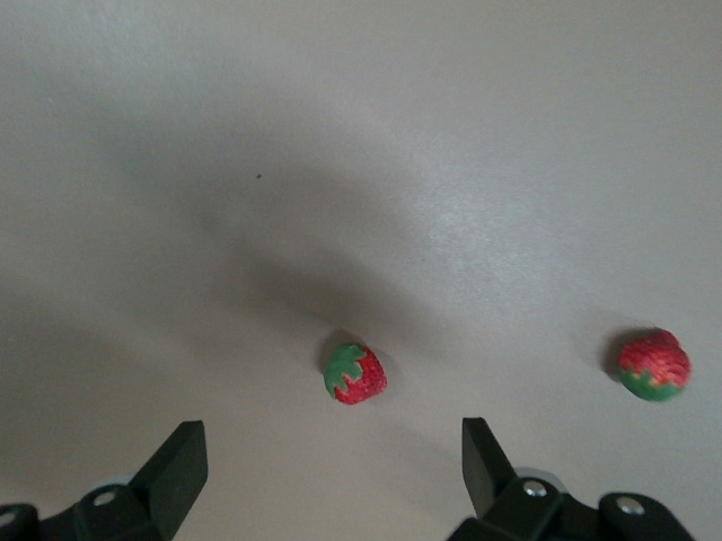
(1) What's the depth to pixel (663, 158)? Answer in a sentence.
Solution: I'd say 22.0 cm.
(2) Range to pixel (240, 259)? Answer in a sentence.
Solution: The camera is 23.4 cm from pixel (240, 259).
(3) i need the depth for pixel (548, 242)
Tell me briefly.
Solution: Approximately 22.8 cm.
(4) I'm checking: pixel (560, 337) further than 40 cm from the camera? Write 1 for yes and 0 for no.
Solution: 0
